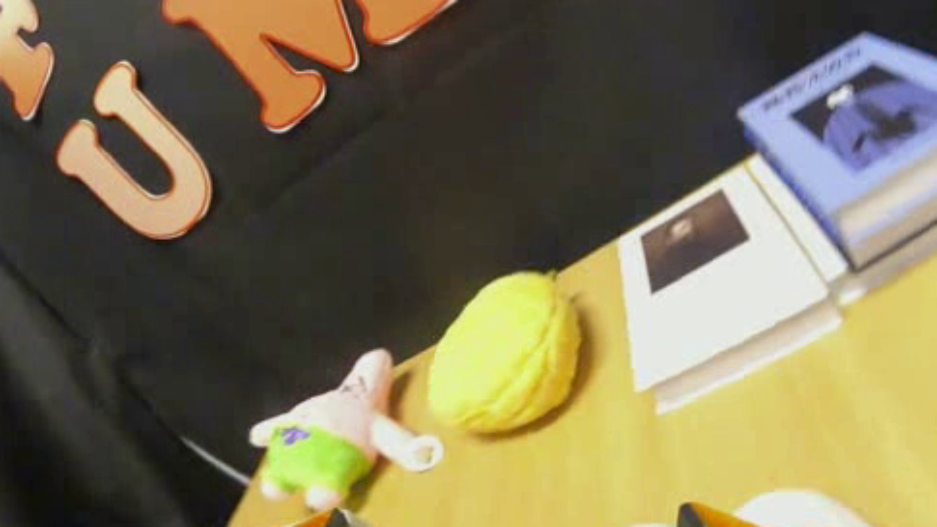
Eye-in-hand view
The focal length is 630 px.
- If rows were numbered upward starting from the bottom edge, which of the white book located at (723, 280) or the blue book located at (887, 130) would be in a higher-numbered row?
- The blue book
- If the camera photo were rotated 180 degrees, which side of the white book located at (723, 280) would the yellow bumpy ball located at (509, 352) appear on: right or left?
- Right
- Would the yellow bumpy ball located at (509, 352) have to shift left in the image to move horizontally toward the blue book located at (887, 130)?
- No
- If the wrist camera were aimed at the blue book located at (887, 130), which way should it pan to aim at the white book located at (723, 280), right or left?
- Left
